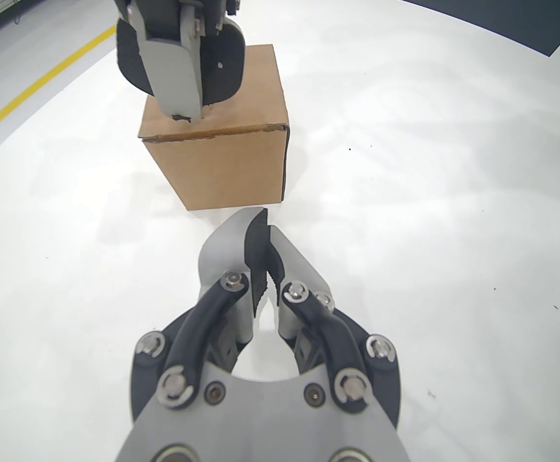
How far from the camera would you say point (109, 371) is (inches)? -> roughly 5.7 in
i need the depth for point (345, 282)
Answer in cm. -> roughly 17.4 cm
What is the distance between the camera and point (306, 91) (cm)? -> roughly 25.8 cm
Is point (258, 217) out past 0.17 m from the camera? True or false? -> false
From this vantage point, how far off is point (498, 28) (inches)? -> roughly 26.6 in
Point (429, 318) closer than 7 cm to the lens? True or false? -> false
